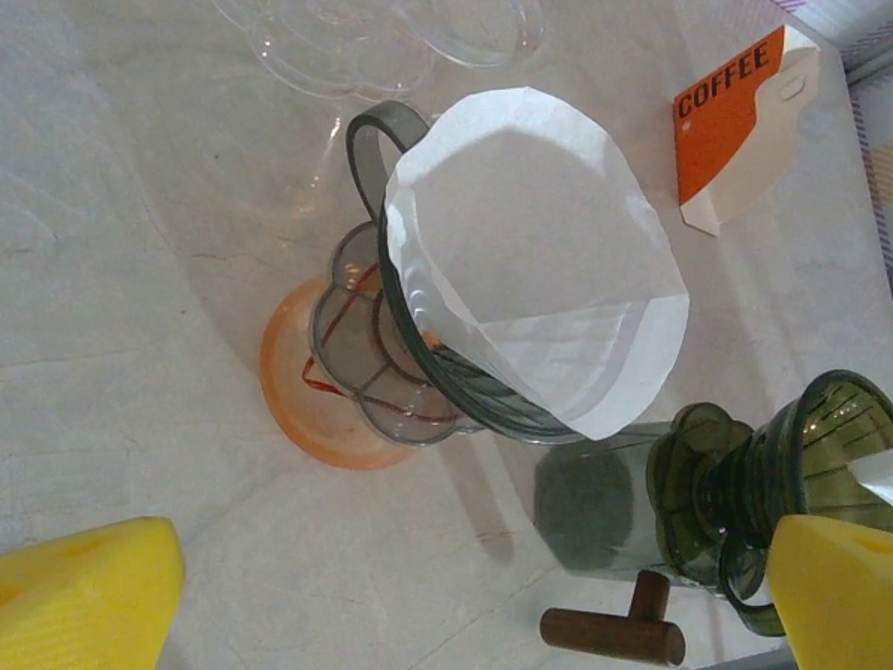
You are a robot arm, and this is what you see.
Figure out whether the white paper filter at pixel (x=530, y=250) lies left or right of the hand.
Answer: right
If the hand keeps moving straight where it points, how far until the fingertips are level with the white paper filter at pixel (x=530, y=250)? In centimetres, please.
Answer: 13
